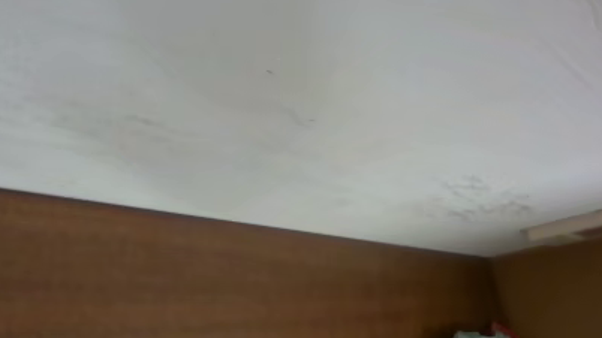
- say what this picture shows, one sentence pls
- A blurry view of a large white surface with smudges, above a brown wood-look panel, with a beige piece at the right edge and a small partly visible white and red item at the bottom.
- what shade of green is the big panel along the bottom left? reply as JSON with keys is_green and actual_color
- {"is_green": false, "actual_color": "brown"}
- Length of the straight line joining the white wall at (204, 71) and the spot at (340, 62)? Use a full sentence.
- The direct distance between the white wall at (204, 71) and the spot at (340, 62) works out to 7.4 centimeters.
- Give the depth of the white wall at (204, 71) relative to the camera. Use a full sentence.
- The white wall at (204, 71) appears at a camera distance of 26.1 centimeters.
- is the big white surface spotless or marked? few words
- marked, with faint grey smudges
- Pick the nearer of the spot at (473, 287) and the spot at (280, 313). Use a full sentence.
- When the spot at (473, 287) and the spot at (280, 313) are compared by distance to the camera, the closer is the spot at (280, 313).
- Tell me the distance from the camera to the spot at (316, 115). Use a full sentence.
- From the viewpoint of this photo, the spot at (316, 115) is 33.0 centimeters away.
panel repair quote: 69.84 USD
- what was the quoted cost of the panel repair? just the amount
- 69.84 USD
